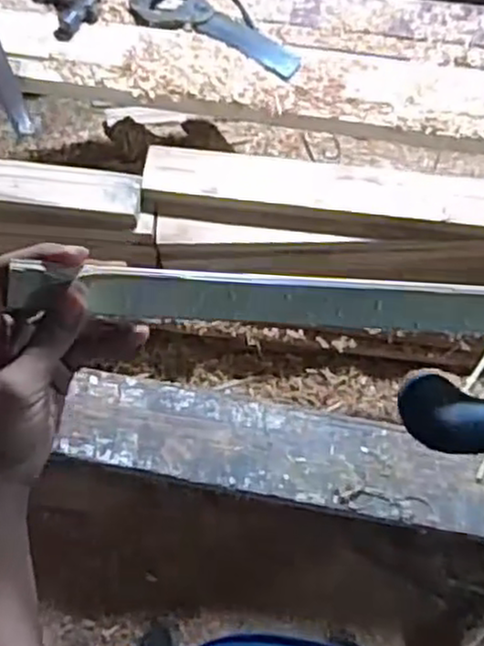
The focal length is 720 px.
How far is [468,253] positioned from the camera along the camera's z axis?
100.8cm

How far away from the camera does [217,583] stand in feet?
4.844

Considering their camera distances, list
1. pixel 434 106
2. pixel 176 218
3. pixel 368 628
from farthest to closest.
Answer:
pixel 368 628 → pixel 434 106 → pixel 176 218

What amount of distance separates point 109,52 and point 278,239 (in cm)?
49.9

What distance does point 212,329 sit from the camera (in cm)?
135.2

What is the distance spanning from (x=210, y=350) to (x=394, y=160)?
2.272 ft

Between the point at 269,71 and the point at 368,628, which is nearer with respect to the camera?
the point at 269,71

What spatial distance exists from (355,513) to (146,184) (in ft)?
1.751

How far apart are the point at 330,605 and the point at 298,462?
0.626 m

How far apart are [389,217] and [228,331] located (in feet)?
1.513

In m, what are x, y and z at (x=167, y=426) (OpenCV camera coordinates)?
(-0.105, 0.145, 1.006)

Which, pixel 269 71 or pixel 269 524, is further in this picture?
pixel 269 524

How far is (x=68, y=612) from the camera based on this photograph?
1441 mm

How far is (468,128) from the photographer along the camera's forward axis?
119.8 centimetres

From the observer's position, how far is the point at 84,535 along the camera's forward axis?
1.478 m

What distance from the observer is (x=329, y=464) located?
0.997m

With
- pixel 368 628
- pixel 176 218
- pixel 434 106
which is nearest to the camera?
pixel 176 218

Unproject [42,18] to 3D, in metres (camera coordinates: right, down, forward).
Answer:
(-0.354, -0.538, 1.256)

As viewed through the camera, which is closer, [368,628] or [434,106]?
[434,106]

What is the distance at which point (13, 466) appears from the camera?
38.8 centimetres

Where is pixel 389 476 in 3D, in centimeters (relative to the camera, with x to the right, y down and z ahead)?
(20.1, 20.9, 98.3)

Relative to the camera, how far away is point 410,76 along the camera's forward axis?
122.8 centimetres

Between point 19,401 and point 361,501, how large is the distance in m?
0.699
